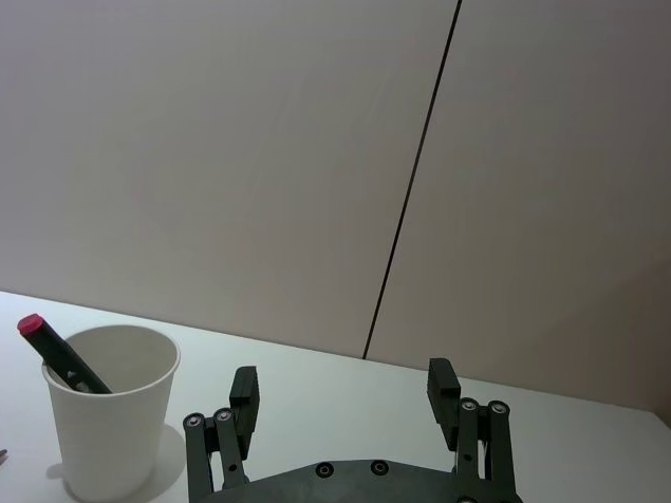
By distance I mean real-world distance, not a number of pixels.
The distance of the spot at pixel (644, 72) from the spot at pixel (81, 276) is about 70 cm.
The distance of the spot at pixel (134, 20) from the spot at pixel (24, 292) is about 37 cm.
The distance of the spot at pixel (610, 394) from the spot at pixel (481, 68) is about 47 cm.
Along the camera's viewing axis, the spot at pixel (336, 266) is 52 cm out.
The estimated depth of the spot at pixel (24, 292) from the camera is 54 cm.
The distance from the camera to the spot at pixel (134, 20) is 43 cm.
